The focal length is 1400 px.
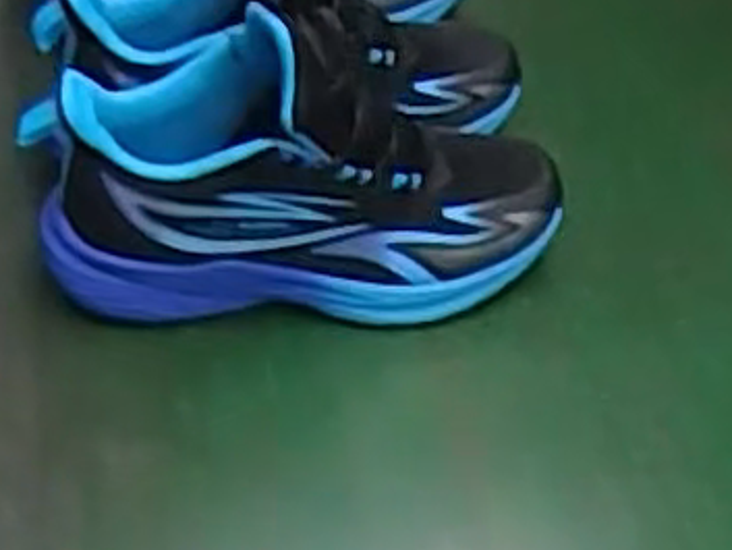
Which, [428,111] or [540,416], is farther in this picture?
[428,111]

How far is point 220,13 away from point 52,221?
0.137 metres

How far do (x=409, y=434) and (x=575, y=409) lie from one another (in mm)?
81

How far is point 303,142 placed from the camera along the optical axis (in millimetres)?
618

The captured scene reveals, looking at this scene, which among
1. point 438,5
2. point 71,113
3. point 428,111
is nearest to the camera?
point 71,113

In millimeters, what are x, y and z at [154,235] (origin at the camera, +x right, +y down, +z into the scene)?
(-98, -18, 638)

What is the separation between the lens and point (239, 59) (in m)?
0.656

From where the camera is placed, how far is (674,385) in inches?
27.20

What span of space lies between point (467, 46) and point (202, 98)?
16.0 cm

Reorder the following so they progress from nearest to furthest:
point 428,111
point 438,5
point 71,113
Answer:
point 71,113 → point 428,111 → point 438,5

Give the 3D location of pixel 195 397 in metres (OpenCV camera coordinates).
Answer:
(-0.080, 0.057, 0.657)

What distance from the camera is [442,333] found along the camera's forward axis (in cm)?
69.5

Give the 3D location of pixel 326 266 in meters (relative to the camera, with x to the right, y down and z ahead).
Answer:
(-0.019, -0.004, 0.667)

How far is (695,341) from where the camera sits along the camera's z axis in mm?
713

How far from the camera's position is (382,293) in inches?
26.73

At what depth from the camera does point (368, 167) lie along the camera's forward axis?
0.642 m

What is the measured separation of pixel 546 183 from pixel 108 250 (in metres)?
0.218

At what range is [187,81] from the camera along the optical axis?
659mm

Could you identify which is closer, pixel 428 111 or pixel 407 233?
pixel 407 233

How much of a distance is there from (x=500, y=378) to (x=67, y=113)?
0.791 ft

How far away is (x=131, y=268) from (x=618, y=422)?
0.239 meters

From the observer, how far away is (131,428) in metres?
0.642
